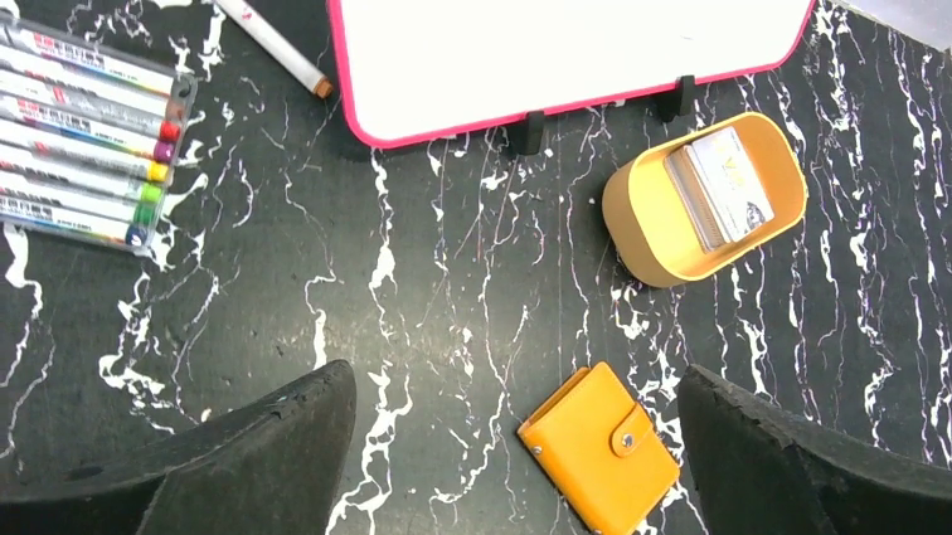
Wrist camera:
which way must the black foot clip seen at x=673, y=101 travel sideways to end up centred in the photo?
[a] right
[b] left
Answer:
[b] left
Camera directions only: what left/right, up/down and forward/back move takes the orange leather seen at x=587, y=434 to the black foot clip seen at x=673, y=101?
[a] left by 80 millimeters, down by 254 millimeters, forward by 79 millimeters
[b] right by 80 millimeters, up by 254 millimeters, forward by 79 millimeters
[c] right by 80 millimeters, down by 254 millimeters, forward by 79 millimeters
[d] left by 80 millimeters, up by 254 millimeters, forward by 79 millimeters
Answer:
[b] right by 80 millimeters, up by 254 millimeters, forward by 79 millimeters
